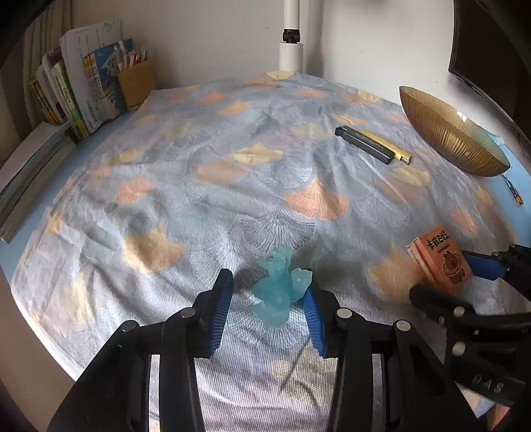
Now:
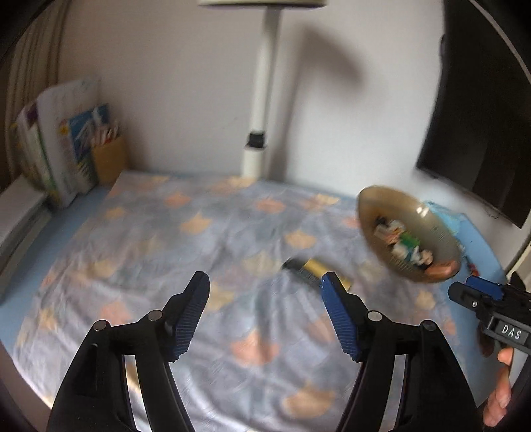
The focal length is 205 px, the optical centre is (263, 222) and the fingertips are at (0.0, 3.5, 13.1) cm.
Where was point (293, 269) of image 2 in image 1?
[347, 135]
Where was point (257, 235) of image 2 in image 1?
[303, 110]
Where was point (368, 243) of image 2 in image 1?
[417, 133]
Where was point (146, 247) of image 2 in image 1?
[180, 129]
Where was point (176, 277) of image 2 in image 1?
[214, 142]
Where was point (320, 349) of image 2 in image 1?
[398, 208]
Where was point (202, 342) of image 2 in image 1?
[246, 194]
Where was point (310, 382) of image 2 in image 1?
[396, 246]
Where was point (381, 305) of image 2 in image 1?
[445, 183]
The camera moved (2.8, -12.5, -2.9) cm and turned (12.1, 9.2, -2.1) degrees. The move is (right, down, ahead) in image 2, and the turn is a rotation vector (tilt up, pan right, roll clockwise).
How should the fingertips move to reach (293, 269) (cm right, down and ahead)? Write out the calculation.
In image 1: (347, 135)
Lens distortion: too large to triangulate
Depth: about 28.2 cm
Right of the camera: about 4.3 cm
Down from the camera: about 6.7 cm
Offset = (right, down, depth) - fingertips = (4.3, 6.7, 28.2) - (0.0, 3.5, 13.1) = (4.3, 3.2, 15.1) cm
Between the fingers? no
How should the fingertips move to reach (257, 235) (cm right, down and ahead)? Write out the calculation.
In image 1: (303, 110)
Lens distortion: too large to triangulate
Depth: about 33.1 cm
Right of the camera = (x - centre x) * depth / focal length = (257 - 263) * 33.1 / 205 = -1.0 cm
Down from the camera = (y - centre y) * depth / focal length = (235 - 222) * 33.1 / 205 = 2.1 cm
Offset = (right, down, depth) - fingertips = (-1.0, 2.1, 33.1) - (0.0, 3.5, 13.1) = (-1.0, -1.4, 20.0) cm
Between the fingers? no
